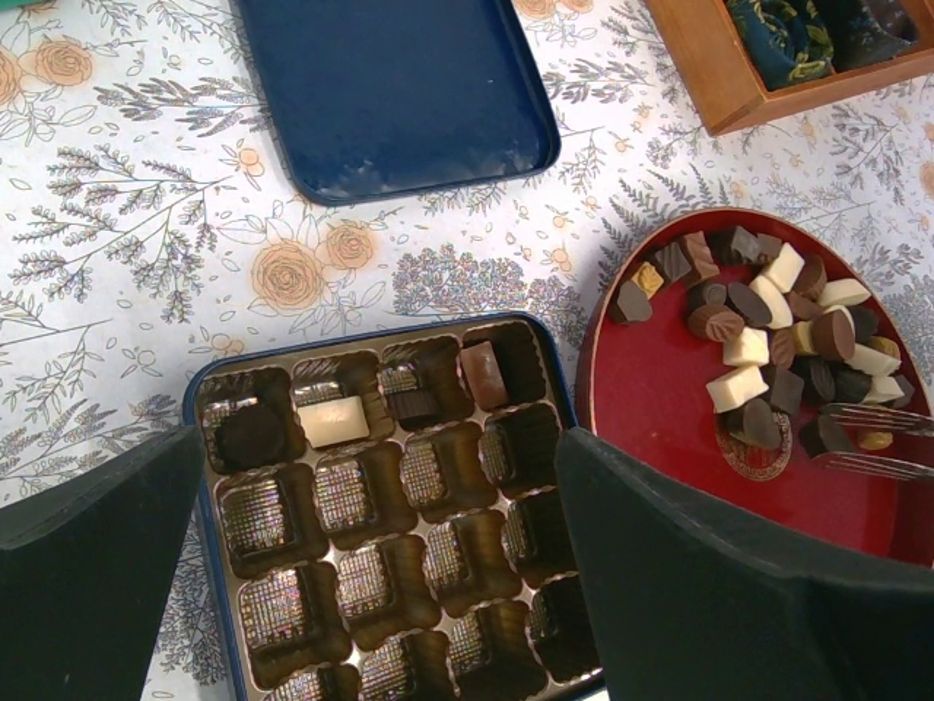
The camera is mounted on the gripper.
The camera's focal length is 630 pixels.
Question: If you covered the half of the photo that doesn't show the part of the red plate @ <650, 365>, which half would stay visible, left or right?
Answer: right

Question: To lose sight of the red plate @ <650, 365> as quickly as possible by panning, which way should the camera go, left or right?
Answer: left

